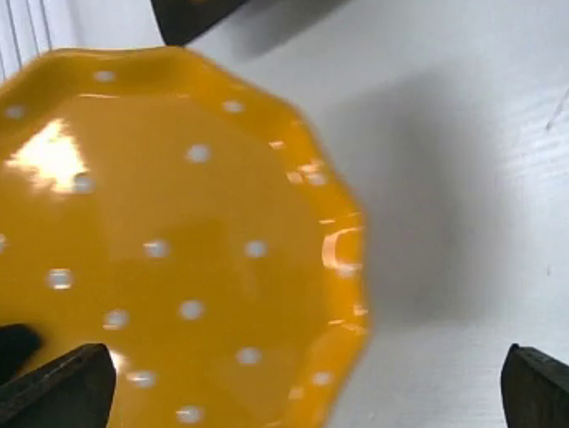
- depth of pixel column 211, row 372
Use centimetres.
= 27.3
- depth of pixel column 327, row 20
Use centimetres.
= 38.1
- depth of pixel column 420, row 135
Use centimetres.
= 34.7
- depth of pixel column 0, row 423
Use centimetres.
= 9.6
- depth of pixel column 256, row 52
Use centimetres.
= 41.8
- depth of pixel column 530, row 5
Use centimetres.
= 30.6
